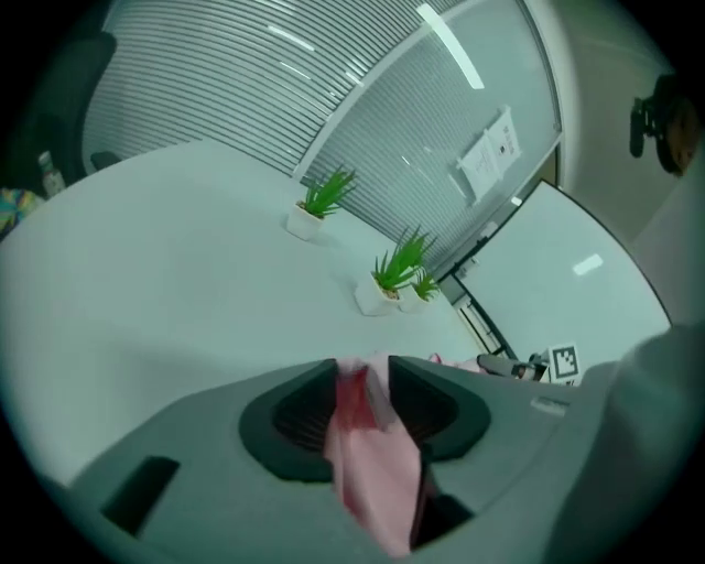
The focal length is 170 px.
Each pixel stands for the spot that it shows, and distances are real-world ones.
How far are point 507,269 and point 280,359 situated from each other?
112.9cm

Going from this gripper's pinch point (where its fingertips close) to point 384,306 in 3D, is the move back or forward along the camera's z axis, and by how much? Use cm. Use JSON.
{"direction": "forward", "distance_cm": 11.0}

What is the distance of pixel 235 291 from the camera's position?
0.124 meters

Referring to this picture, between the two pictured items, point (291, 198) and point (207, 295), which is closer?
point (207, 295)

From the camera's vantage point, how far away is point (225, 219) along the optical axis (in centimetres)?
16.8

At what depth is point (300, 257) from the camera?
22.1cm

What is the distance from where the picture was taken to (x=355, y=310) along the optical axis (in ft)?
0.717

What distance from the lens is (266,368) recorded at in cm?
10.1

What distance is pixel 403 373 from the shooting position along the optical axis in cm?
7.9

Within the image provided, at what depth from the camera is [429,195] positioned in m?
0.743

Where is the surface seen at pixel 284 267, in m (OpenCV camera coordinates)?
(-0.087, -0.014, 0.187)

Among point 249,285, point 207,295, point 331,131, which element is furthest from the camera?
point 331,131

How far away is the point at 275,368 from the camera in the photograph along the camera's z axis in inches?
4.15

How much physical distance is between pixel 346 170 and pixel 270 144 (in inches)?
11.36

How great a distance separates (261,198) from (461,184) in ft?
3.073

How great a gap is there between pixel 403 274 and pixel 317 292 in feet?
0.375

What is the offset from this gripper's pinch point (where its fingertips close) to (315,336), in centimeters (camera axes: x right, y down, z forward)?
(-4.8, 0.1, 3.9)

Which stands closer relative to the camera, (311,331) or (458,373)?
(458,373)

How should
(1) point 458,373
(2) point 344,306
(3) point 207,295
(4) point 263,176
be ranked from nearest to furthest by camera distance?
(1) point 458,373, (3) point 207,295, (2) point 344,306, (4) point 263,176

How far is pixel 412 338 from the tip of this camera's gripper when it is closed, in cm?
18.1

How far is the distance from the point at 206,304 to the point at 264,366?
0.211 feet

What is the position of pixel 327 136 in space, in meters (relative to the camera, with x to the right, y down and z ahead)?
(-0.101, -0.482, 0.452)

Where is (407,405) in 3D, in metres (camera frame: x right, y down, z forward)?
(0.026, 0.067, 0.074)

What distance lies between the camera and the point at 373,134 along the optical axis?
0.498m

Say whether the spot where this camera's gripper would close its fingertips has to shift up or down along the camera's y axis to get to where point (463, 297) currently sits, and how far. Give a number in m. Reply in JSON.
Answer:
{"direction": "down", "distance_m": 0.175}

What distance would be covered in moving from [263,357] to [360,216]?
0.720 m

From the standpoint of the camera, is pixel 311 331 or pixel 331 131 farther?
pixel 331 131
